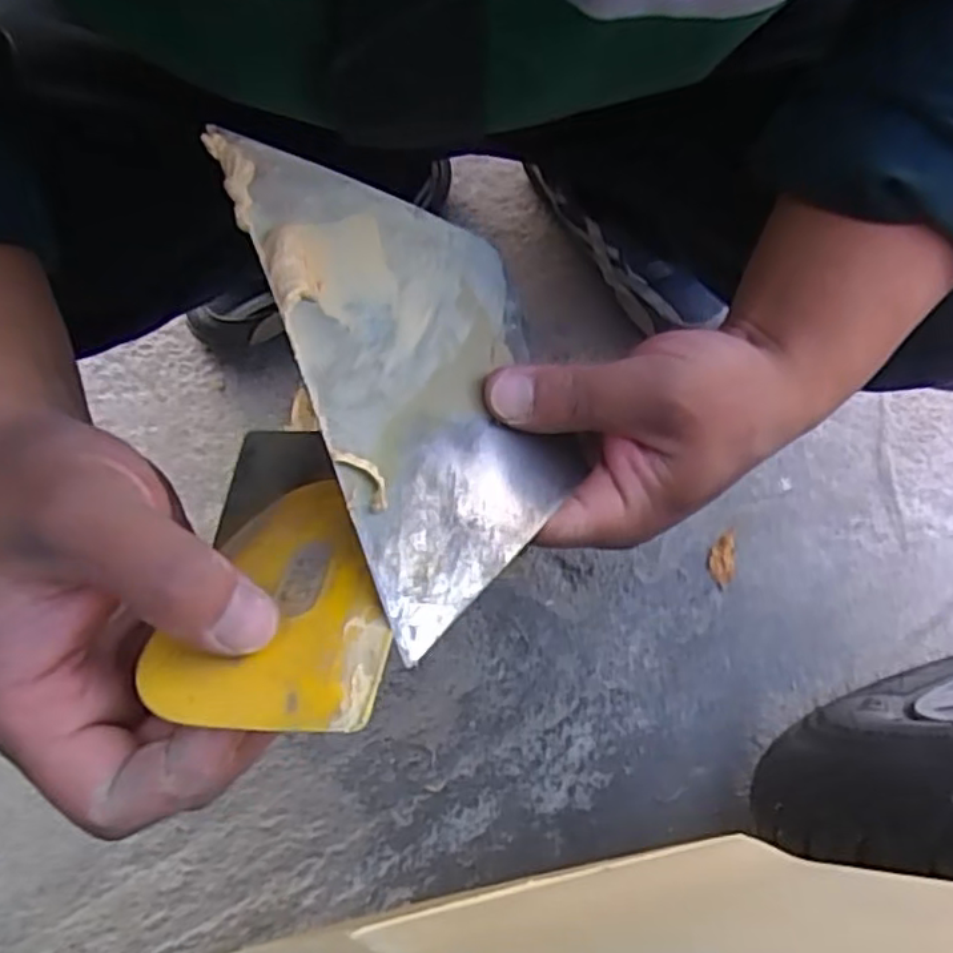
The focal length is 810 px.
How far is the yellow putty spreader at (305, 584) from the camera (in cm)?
24.0
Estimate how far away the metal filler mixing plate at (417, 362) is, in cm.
27.7
